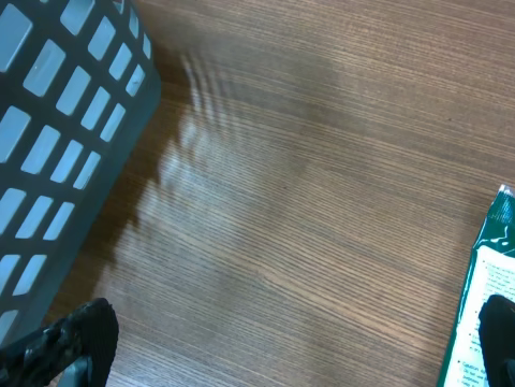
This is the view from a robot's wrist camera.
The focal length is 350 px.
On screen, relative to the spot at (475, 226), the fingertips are lower.
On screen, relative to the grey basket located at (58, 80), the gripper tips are lower.
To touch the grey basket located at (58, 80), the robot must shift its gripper 0.126 m left, 0.046 m up and 0.118 m forward.
